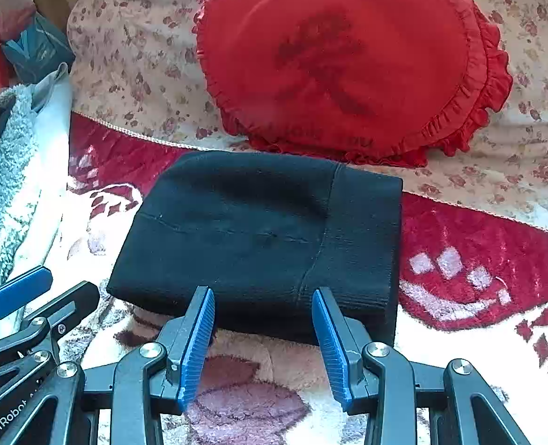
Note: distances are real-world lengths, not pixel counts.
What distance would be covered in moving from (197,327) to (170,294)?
0.316 feet

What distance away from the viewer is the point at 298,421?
0.506 feet

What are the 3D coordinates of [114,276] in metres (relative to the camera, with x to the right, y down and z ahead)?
(-0.123, 0.042, 0.198)

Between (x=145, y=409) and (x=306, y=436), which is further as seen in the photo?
(x=306, y=436)

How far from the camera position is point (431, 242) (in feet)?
0.736

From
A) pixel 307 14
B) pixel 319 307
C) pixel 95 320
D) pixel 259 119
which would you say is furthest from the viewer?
pixel 259 119

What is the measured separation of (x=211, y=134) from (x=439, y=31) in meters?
0.399

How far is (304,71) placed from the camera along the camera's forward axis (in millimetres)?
298

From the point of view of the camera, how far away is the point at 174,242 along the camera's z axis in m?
0.208

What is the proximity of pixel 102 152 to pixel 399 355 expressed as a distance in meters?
0.495

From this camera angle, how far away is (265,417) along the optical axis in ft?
0.523

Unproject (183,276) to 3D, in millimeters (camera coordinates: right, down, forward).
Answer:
(-61, 36, 186)

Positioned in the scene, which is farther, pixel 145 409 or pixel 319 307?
pixel 319 307

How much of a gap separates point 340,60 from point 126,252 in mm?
287

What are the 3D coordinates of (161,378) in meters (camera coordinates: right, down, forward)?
(-0.032, 0.045, 0.070)

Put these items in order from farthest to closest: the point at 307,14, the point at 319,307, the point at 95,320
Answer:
the point at 307,14
the point at 95,320
the point at 319,307

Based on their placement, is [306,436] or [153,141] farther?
[153,141]

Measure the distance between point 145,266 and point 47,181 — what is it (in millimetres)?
310

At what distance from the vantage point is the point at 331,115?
1.055 feet

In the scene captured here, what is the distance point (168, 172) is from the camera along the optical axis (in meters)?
0.250

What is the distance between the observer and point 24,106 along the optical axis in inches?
13.70

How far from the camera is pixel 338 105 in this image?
1.022 feet

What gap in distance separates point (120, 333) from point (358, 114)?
1.102 ft
